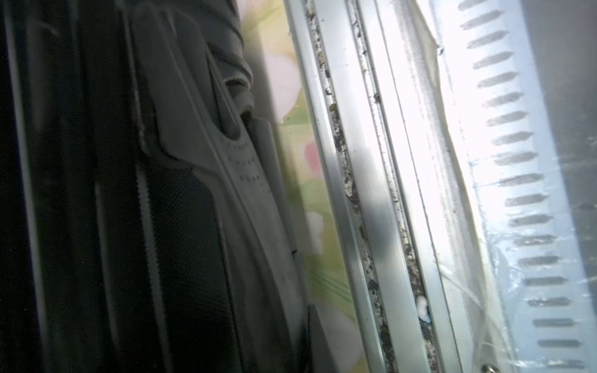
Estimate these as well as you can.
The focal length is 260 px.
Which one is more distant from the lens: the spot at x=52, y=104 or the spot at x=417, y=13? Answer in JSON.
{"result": "spot at x=417, y=13"}

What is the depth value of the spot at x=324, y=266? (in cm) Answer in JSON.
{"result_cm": 21.0}

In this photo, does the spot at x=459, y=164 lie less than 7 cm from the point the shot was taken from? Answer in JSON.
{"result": false}

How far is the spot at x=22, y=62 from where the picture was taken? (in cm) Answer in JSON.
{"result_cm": 6.6}

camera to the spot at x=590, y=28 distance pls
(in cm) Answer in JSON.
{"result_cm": 13.4}

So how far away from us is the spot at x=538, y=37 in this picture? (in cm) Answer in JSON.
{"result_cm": 14.2}

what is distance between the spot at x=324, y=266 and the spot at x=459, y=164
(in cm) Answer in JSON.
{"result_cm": 11.6}

